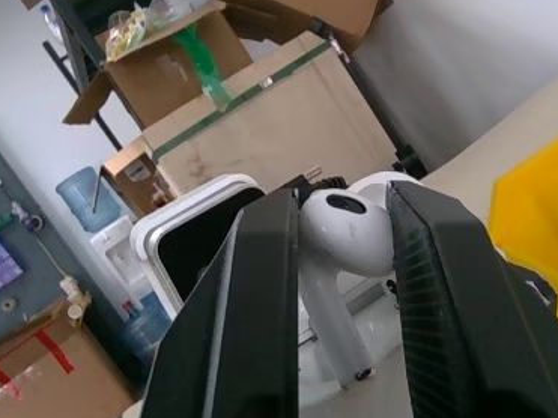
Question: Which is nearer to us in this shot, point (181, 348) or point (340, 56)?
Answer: point (181, 348)

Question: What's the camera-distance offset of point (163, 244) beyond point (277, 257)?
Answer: about 12.5 cm

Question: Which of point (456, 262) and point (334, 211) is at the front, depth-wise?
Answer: point (456, 262)

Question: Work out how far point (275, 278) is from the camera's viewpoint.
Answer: about 7.1 cm

